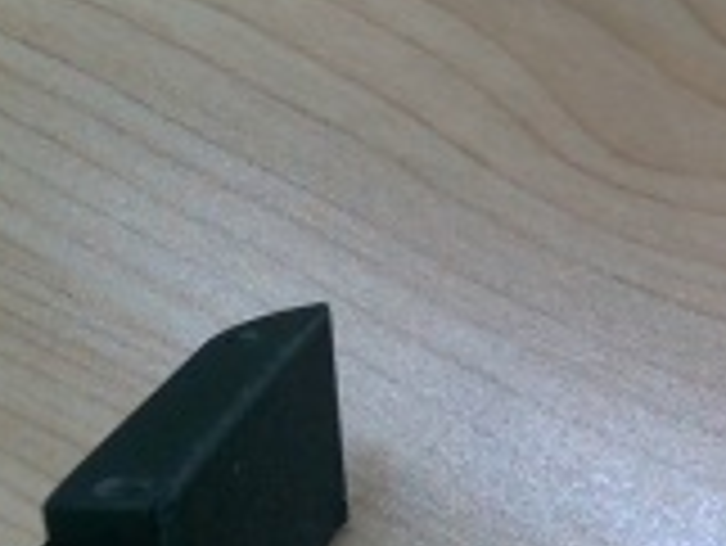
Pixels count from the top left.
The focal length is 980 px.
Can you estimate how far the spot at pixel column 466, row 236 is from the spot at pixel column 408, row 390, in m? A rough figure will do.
approx 0.03 metres
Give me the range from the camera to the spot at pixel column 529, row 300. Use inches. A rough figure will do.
Approximately 6 inches.
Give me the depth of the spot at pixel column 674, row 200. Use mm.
Its depth is about 157 millimetres.
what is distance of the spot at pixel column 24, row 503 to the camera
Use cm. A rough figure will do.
Depth: 15 centimetres.
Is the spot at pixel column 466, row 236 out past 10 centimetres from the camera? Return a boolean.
True
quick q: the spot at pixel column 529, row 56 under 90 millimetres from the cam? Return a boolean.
False
